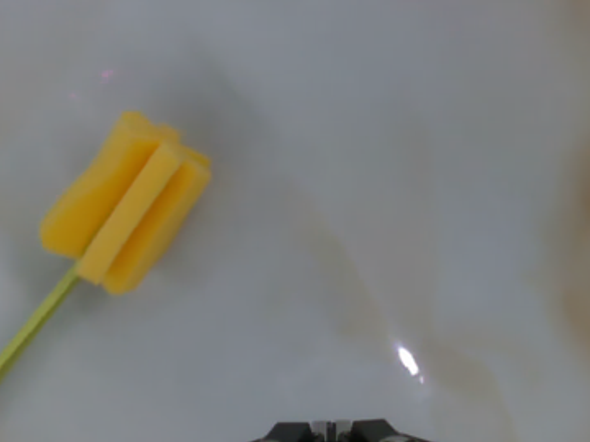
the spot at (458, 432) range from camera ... 37 cm
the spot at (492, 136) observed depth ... 37 cm
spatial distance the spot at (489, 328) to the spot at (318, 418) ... 10 cm
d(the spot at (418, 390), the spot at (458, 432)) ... 3 cm
